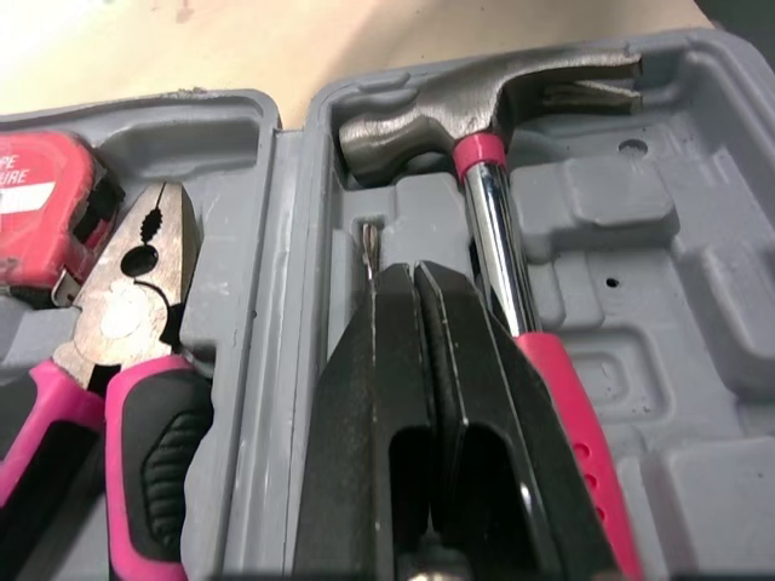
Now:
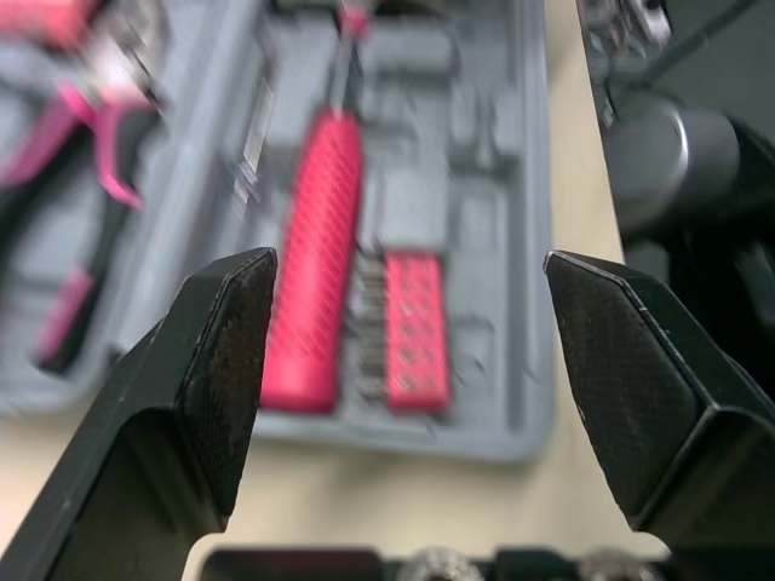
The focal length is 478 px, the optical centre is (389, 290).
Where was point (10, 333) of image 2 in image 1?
out of view
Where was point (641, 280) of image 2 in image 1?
on the gripper
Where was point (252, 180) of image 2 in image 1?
hidden
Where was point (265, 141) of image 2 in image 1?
hidden
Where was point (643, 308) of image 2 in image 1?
on the gripper
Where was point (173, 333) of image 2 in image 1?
on the gripper
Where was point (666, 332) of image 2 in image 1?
on the gripper
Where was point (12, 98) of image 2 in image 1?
out of view
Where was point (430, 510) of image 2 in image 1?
out of view
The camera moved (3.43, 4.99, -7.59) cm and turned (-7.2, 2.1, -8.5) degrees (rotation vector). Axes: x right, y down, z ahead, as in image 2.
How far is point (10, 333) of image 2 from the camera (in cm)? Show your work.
Match in image 1: out of view, so can't triangulate
Estimated depth ≈ 15.3 cm
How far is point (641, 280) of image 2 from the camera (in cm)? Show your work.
Match in image 1: it moves with the camera, so can't triangulate
Estimated depth ≈ 7.3 cm
